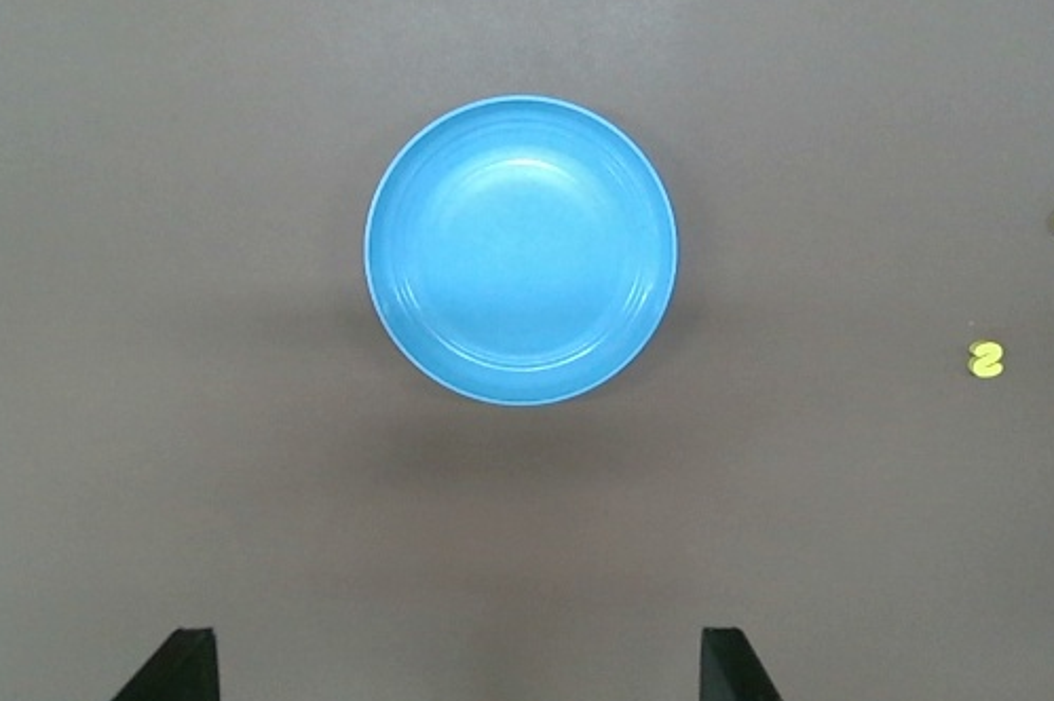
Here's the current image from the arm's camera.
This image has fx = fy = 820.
Operator: Can I get the width of the blue plate located at [522, 248]? Give it in inches. Number only.
Robot: 7.7
Operator: How far from the camera would you say the blue plate located at [522, 248] is? Give it in inches. Number only.
Robot: 21.0
